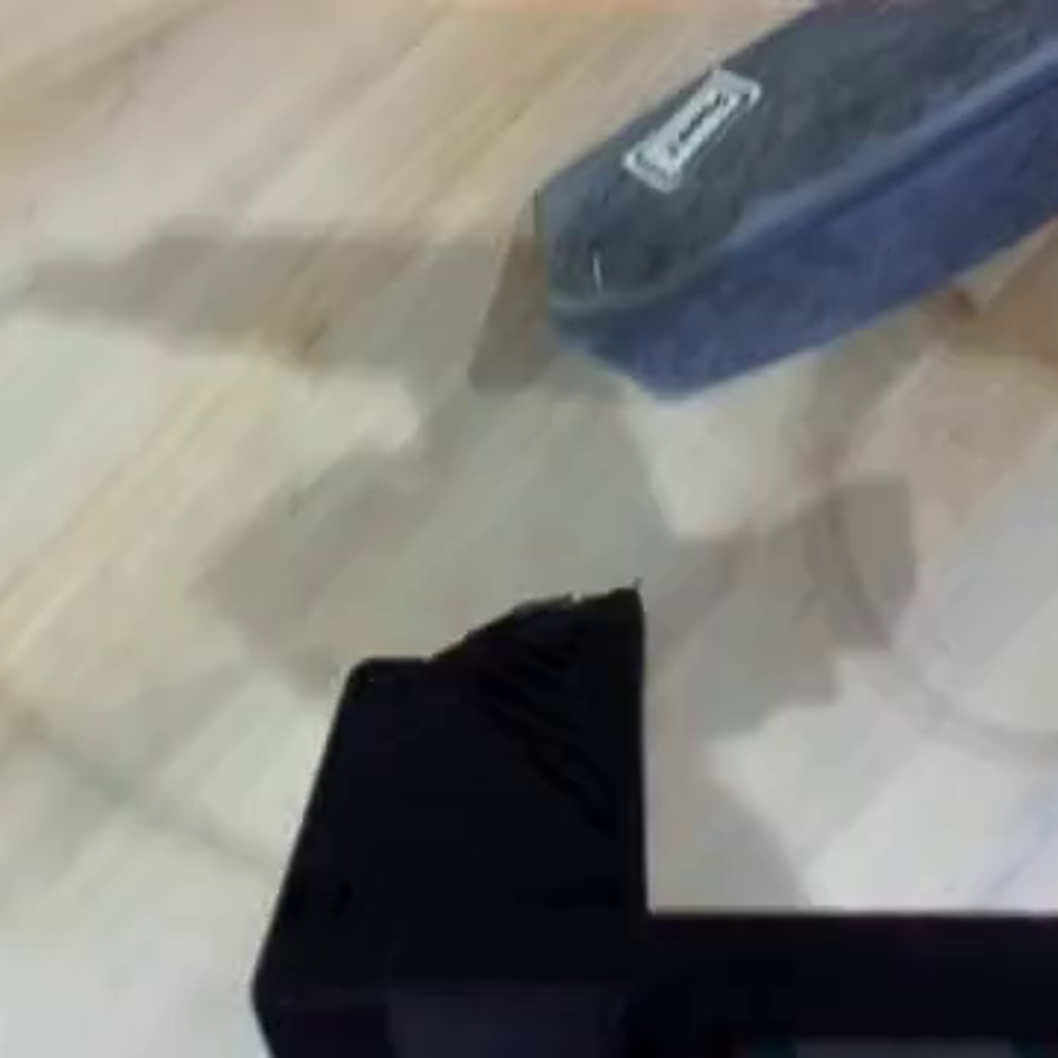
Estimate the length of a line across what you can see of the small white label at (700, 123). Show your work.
Actual size ≈ 3.8 cm
Edge pixels: (643, 180), (745, 79)
Size in pixels = sqrt((745 - 643)^2 + (180 - 79)^2) = 144 px
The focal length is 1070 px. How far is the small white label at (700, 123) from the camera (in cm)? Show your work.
Distance = focal length * actual size / size in pixels = 1070 * 3.8 / 144 = 28.2 cm
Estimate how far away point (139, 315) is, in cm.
29.8
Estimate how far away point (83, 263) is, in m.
0.293
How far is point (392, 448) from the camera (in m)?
0.317
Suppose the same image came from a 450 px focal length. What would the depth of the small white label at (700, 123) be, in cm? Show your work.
Distance = focal length * actual size / size in pixels = 450 * 3.8 / 144 = 11.9 cm
